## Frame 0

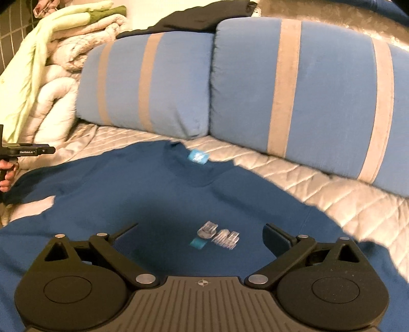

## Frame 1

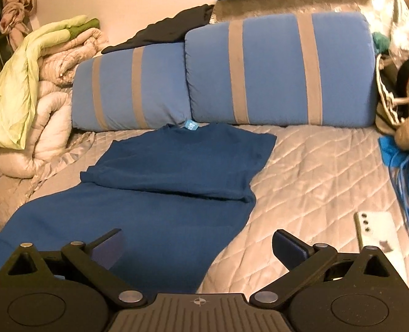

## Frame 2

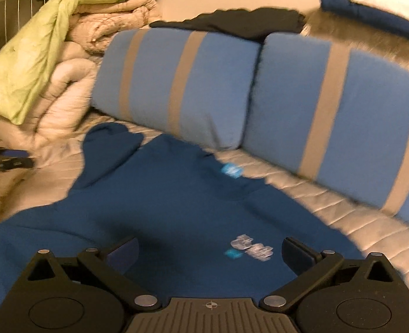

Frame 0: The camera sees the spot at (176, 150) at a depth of 43.8 centimetres.
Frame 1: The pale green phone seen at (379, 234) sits 27.0 centimetres from the camera.
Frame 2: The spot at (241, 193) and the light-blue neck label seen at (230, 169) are 6.8 centimetres apart.
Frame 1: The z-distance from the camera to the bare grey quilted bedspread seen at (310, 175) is 43.0 centimetres.
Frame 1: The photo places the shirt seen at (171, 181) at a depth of 50.1 centimetres.
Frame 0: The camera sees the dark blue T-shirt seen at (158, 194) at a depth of 33.8 centimetres.
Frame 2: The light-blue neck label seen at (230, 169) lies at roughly 47.1 centimetres from the camera.
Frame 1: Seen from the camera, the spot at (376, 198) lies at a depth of 33.6 centimetres.
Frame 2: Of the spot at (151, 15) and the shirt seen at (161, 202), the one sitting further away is the spot at (151, 15).
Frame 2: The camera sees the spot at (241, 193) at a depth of 42.3 centimetres.
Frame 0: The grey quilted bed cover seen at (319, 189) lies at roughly 31.6 centimetres from the camera.
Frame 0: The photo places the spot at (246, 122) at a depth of 40.0 centimetres.
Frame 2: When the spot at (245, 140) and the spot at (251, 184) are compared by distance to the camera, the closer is the spot at (251, 184).
